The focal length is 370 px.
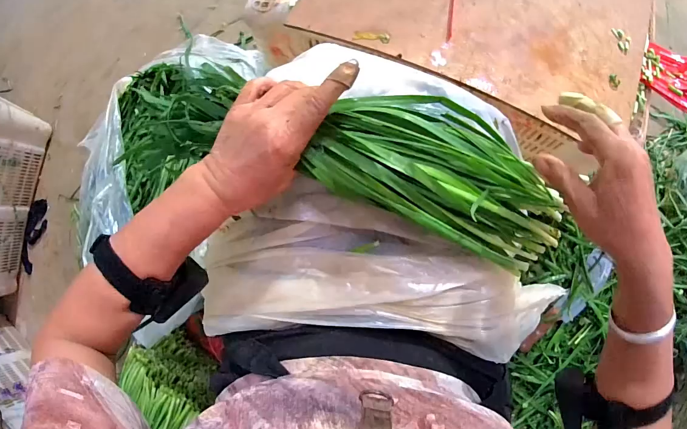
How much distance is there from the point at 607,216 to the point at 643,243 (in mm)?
33

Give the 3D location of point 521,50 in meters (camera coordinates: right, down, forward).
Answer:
(0.208, -0.209, 0.388)

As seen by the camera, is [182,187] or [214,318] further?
[214,318]

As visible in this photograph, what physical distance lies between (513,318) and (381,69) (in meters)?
0.297

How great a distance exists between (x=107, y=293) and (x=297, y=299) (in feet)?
0.586

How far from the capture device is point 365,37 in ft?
1.357

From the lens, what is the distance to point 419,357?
32.8 centimetres

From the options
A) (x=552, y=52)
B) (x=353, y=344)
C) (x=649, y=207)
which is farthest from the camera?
(x=552, y=52)

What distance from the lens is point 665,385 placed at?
19.2 centimetres

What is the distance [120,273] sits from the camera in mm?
264

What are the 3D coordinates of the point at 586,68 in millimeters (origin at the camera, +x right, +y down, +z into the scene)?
(297, -198, 373)

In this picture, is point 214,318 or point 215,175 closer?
point 215,175

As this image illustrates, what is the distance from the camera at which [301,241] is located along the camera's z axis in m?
0.362

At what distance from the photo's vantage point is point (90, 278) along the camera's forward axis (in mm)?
253

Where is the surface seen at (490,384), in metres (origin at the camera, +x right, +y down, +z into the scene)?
(0.149, 0.177, 0.336)

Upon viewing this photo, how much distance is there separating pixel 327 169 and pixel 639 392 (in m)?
0.319

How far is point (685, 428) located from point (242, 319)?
4.120ft

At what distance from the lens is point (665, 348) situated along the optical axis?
192mm

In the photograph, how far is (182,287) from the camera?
0.325 m

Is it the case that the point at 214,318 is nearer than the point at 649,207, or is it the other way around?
the point at 649,207

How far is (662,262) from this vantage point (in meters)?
0.187

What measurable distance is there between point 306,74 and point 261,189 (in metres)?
0.126

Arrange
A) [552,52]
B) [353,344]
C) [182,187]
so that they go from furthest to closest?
[552,52], [353,344], [182,187]
